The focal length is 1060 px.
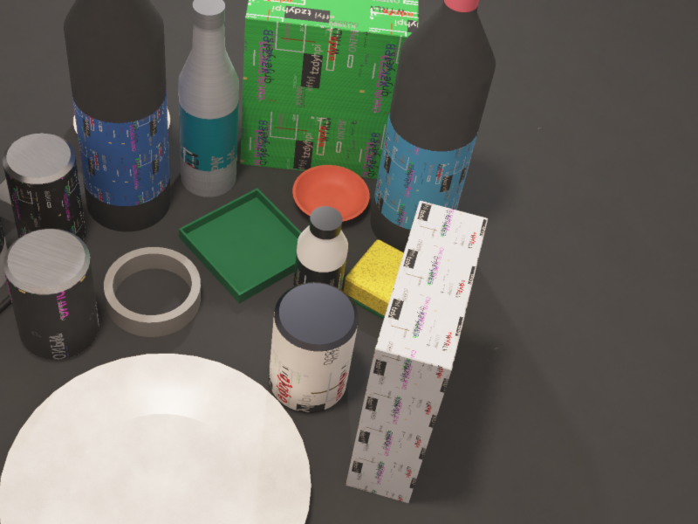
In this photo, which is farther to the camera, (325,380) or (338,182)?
(338,182)

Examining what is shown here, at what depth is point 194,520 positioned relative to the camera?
0.908 meters

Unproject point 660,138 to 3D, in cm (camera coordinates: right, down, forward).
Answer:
(37.5, -14.9, 128.0)

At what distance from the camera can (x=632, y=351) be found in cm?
107.5

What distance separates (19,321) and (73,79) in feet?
0.738

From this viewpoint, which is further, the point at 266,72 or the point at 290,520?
the point at 266,72

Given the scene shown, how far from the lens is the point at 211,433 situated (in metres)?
0.962

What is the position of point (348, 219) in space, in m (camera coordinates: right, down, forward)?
(0.000, -0.045, 1.124)

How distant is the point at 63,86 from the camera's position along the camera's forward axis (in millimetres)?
1230

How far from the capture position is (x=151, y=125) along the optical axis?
1.006 m

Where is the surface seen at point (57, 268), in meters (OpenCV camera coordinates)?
(-0.255, 0.006, 0.928)

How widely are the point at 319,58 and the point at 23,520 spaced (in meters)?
0.513

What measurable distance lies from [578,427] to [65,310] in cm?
48.8

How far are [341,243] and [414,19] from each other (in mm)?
239

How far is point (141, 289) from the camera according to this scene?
1060 mm

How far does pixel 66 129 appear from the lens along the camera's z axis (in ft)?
3.895

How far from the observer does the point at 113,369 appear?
3.206 ft

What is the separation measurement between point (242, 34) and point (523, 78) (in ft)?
1.159

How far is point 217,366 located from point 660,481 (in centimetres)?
42.4

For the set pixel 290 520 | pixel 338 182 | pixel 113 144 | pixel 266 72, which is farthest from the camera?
pixel 338 182

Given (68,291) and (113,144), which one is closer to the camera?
(68,291)

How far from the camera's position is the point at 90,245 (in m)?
1.088

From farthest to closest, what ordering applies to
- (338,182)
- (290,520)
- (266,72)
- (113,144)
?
(338,182)
(266,72)
(113,144)
(290,520)
